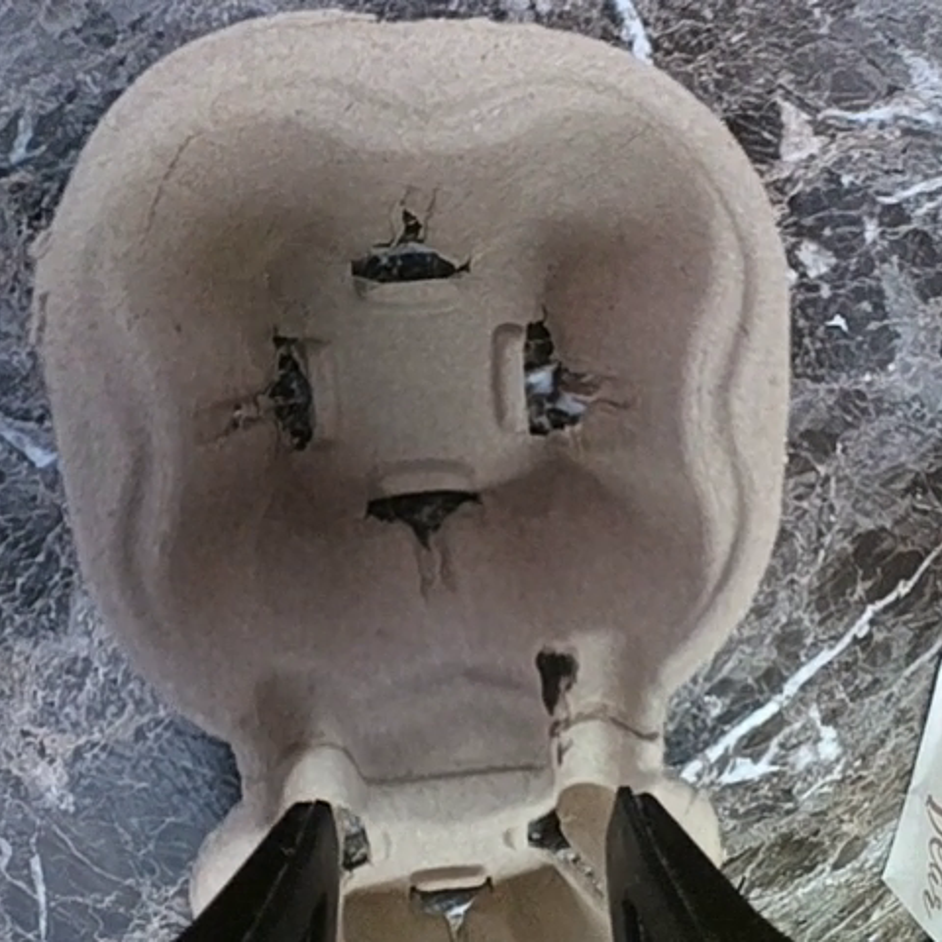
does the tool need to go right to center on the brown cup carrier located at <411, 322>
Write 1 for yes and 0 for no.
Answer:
0
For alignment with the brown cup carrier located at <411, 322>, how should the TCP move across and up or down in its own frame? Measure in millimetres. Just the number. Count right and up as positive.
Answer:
-12, 62
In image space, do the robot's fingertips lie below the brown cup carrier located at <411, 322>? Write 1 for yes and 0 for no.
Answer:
1
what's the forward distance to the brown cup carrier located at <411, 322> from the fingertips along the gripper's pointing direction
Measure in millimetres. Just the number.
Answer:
62
